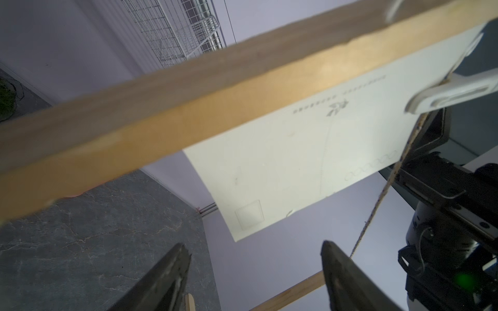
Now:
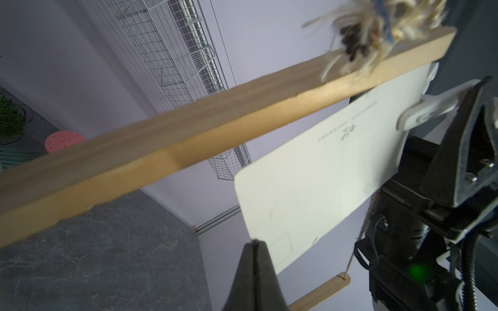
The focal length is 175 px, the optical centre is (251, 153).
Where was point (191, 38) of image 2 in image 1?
[191, 7]
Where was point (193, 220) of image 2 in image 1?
[196, 203]
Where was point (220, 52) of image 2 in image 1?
[224, 24]
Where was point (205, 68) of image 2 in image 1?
[207, 41]
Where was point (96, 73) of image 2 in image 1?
[90, 46]
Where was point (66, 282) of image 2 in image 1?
[71, 263]
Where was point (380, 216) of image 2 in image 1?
moved
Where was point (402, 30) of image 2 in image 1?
moved
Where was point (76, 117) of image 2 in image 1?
[72, 96]
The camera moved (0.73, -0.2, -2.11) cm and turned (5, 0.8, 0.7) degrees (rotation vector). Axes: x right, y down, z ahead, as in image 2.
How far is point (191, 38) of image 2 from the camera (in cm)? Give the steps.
Same point in image 1: (191, 7)
Lens distortion: small, but non-square pixels can throw off triangulation
Estimated depth ≈ 43.6 cm
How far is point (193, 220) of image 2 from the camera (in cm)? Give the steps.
Same point in image 1: (196, 203)
Lens distortion: small
Corrected for the turn = (196, 203) rotated by (-5, -0.8, -0.7) degrees = (192, 221)
Disparity in x = 192 − 193 = -1 px, too small to triangulate
Estimated depth ≈ 88.5 cm
